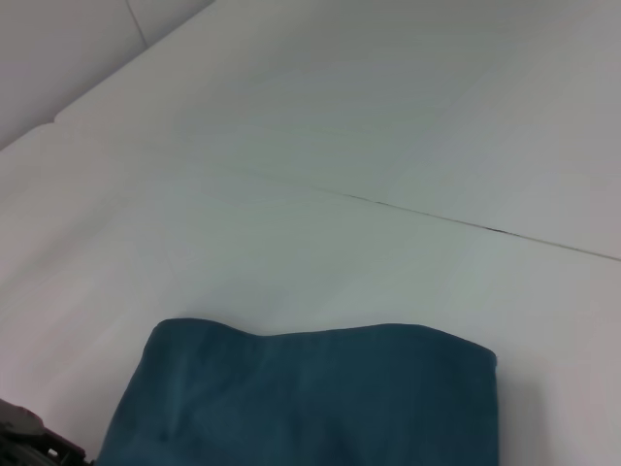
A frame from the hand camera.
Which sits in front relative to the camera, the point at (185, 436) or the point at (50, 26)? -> The point at (185, 436)
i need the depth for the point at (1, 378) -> 20.3 inches
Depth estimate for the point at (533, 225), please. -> 19.1 inches
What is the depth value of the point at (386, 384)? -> 15.8 inches
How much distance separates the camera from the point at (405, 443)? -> 14.4 inches
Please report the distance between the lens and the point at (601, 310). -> 16.2 inches
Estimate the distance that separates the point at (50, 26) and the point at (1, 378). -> 20.8 inches
